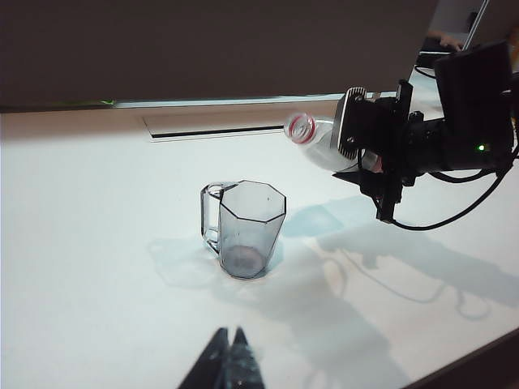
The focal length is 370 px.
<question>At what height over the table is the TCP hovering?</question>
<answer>27.2 centimeters</answer>
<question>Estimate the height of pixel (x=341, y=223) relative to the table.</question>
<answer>0.0 centimeters</answer>
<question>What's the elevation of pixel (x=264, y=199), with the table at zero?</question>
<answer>8.8 centimeters</answer>
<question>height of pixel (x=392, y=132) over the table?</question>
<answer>19.7 centimeters</answer>
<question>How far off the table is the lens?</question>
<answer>35.8 centimeters</answer>
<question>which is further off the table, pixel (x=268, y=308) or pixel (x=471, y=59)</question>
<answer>pixel (x=471, y=59)</answer>
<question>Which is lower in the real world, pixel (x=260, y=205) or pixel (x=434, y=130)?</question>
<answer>pixel (x=260, y=205)</answer>
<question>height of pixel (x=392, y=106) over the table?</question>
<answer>22.1 centimeters</answer>
